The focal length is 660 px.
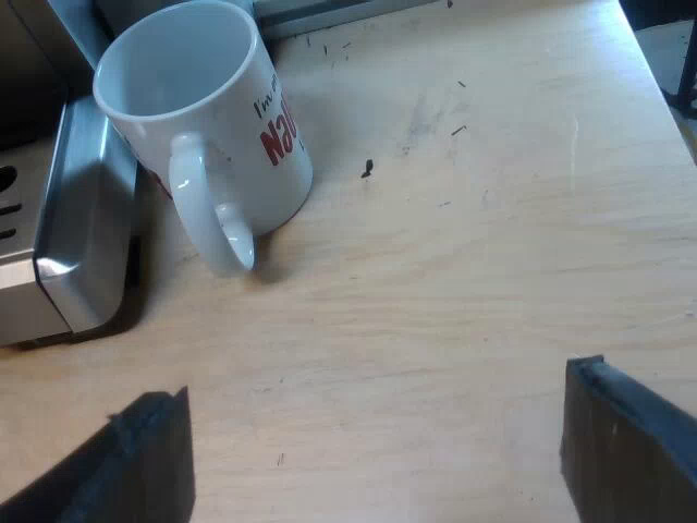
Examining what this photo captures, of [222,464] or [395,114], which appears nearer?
[222,464]

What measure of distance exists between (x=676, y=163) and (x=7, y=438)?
355 mm

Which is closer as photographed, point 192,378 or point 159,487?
point 159,487

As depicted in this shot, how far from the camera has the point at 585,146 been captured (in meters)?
0.347

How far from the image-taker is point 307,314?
0.329 meters

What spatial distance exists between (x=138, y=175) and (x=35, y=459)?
17.4 cm

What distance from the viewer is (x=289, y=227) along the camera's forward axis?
362mm

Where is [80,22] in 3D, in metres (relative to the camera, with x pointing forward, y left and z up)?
(0.361, 0.150, 0.135)

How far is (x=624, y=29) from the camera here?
0.387 m

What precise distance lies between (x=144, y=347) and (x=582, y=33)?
0.303 m

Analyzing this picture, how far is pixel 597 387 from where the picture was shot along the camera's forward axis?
3.78 inches

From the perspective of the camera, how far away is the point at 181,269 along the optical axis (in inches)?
14.28

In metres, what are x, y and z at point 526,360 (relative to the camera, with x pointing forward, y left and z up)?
(0.291, -0.073, -0.038)

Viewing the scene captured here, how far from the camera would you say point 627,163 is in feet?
1.101

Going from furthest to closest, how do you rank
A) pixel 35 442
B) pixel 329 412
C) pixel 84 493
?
pixel 35 442 > pixel 329 412 > pixel 84 493

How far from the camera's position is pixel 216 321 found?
0.339 metres

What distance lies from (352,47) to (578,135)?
0.161m

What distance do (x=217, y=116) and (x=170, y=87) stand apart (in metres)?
0.072

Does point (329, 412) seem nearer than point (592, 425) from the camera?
No

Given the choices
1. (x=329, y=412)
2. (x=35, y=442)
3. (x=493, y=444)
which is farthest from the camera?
(x=35, y=442)

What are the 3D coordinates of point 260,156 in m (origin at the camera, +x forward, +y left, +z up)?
(0.323, 0.047, 0.057)

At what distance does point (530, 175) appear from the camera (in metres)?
0.345

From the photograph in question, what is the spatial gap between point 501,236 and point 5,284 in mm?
235
